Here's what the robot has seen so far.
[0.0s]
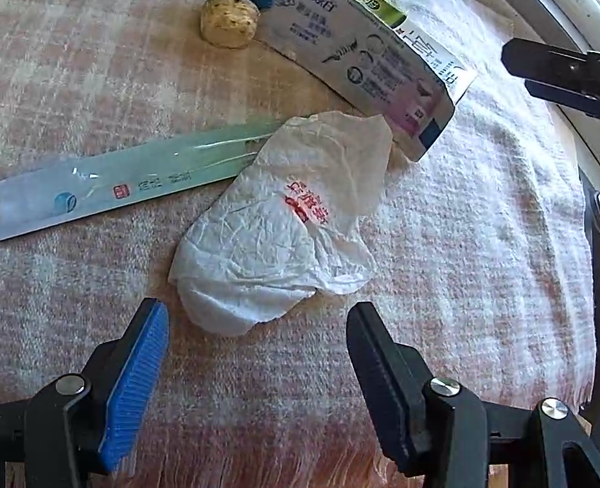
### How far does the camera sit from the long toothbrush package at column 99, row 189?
approximately 6.0 in

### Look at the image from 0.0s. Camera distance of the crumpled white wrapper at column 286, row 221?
approximately 6.7 in

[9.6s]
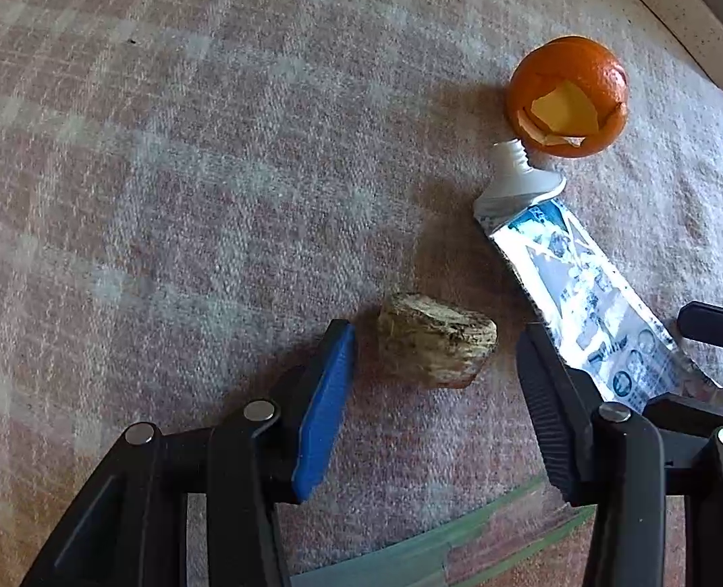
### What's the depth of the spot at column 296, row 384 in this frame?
approximately 3.8 in

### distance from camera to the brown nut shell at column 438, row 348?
approximately 4.2 in

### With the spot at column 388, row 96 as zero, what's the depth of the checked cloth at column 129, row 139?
approximately -1.0 in

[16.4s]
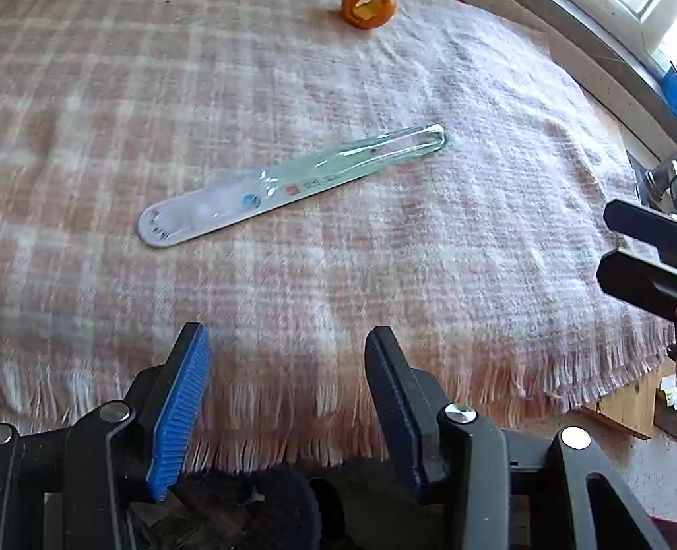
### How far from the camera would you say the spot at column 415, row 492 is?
approximately 2.8 in

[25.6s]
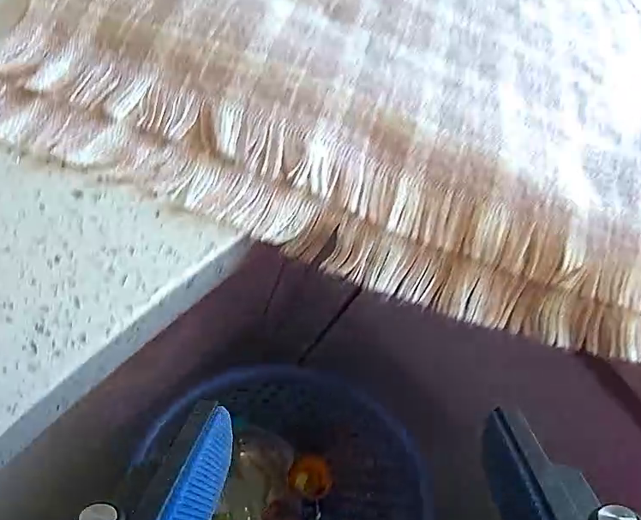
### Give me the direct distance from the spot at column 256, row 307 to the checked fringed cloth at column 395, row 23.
approximately 9.7 in

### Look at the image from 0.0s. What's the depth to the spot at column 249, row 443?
approximately 5.8 in

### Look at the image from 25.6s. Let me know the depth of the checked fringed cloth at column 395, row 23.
approximately 9.5 in

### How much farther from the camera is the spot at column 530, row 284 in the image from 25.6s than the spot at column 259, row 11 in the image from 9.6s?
2.9 in

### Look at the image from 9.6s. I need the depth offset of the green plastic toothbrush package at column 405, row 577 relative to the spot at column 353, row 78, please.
approximately -1.2 in

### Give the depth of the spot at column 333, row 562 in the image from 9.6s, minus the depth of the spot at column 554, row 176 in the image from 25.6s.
-4.0 in

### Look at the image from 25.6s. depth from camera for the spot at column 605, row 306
approximately 8.3 in

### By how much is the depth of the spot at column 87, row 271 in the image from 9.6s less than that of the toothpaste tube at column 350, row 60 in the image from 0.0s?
3.6 in

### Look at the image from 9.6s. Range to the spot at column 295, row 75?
approximately 5.6 in

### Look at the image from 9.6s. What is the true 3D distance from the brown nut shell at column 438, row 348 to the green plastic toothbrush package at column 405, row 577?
approximately 3.3 in

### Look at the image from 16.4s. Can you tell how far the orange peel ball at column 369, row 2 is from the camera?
approximately 12.3 in

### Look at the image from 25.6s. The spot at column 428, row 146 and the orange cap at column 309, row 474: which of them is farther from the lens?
the orange cap at column 309, row 474

